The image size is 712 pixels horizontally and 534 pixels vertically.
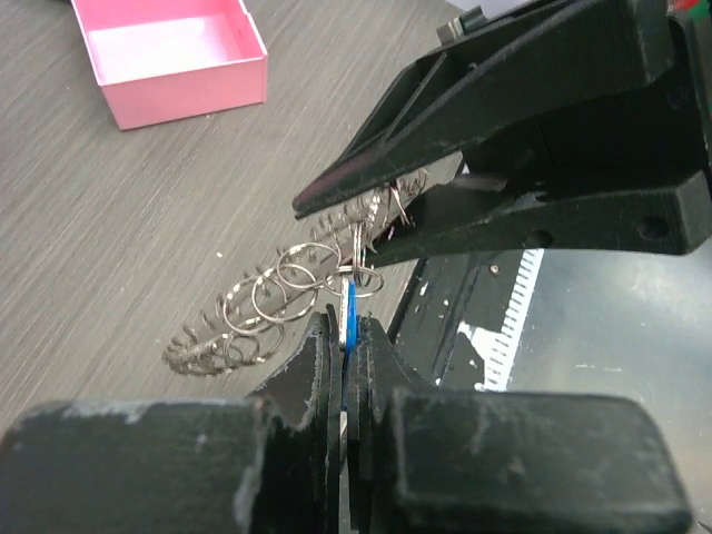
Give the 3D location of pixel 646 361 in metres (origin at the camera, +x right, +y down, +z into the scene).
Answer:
(0.337, 0.107, 0.503)

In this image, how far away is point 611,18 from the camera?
9.4 centimetres

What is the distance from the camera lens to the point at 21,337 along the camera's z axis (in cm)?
38.5

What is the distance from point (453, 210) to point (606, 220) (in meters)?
0.050

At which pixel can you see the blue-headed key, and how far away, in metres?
(350, 317), 0.120 metres

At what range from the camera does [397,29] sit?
61.3 cm

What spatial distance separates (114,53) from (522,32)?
0.528 m

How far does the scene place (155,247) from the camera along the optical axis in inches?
17.21

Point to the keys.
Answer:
(210,339)

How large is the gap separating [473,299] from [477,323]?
2.6 centimetres

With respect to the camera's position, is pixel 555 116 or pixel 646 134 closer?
pixel 646 134

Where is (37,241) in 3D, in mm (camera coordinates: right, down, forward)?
(-308, -26, 416)

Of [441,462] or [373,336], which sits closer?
[441,462]

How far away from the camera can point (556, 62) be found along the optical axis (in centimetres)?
10.7

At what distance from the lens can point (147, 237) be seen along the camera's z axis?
439 mm

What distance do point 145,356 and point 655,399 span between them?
0.544 metres

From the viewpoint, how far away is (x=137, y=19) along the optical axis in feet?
1.679

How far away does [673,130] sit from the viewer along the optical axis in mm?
111

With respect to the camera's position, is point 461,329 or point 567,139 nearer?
point 567,139

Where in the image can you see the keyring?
(293, 292)
